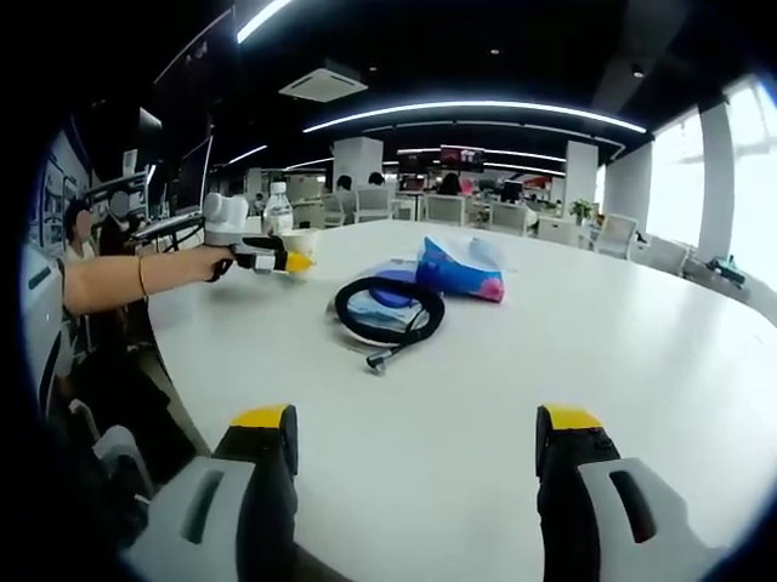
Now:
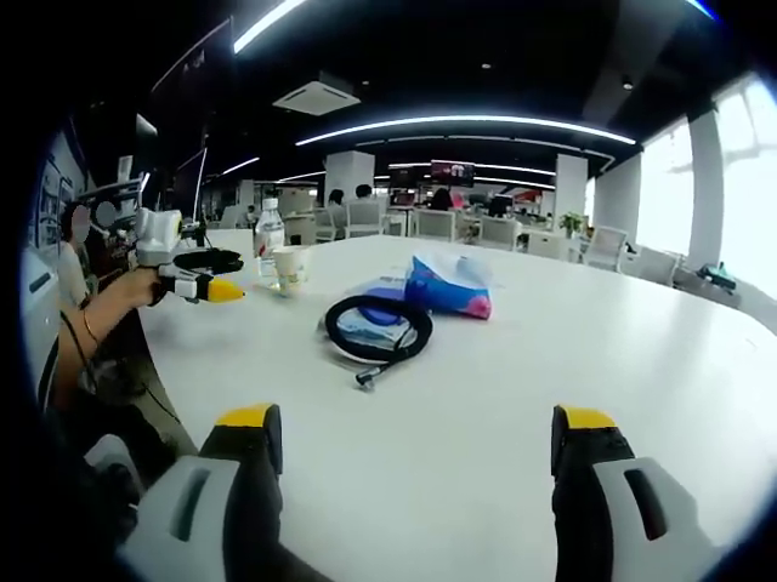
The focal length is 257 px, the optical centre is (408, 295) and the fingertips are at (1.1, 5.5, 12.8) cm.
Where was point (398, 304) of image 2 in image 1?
[410, 287]
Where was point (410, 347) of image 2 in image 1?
[423, 329]
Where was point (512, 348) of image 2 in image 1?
[525, 332]
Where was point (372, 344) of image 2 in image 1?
[383, 327]
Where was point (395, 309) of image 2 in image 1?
[406, 291]
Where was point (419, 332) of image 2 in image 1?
[431, 314]
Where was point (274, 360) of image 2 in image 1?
[283, 343]
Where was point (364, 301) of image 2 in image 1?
[375, 283]
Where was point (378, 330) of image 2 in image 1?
[389, 312]
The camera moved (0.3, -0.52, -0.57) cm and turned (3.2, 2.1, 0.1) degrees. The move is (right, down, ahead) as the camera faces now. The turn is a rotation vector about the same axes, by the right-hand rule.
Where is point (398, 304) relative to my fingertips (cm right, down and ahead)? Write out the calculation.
Match in image 1: (410, 287)
Lens distortion: small
Without the rotation = (410, 287) rotated by (-3.2, -2.1, -0.1) degrees = (401, 301)
Disparity in x = 401 - 398 = 3 px, too small to triangulate
Depth by eye ≈ 36.2 cm
Right of the camera = (x - centre x) * depth / focal length = (398 - 408) * 36.2 / 257 = -1.4 cm
Down from the camera = (y - centre y) * depth / focal length = (304 - 295) * 36.2 / 257 = 1.3 cm
Offset = (right, down, depth) - fingertips = (-1.4, 1.3, 36.2) - (1.1, 5.5, 12.8) = (-2.5, -4.2, 23.4) cm
Would the fingertips close on that exact spot? no
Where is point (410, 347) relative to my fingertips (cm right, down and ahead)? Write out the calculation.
Match in image 1: (423, 329)
Lens distortion: small
Without the rotation = (423, 329) rotated by (-3.2, -2.1, -0.1) degrees = (414, 344)
Disparity in x = 414 - 410 = 4 px, too small to triangulate
Depth by eye ≈ 28.3 cm
Right of the camera = (x - centre x) * depth / focal length = (410 - 408) * 28.3 / 257 = 0.2 cm
Down from the camera = (y - centre y) * depth / focal length = (347 - 295) * 28.3 / 257 = 5.7 cm
Offset = (right, down, depth) - fingertips = (0.2, 5.7, 28.3) - (1.1, 5.5, 12.8) = (-0.9, 0.2, 15.5) cm
Would the fingertips close on that exact spot? no
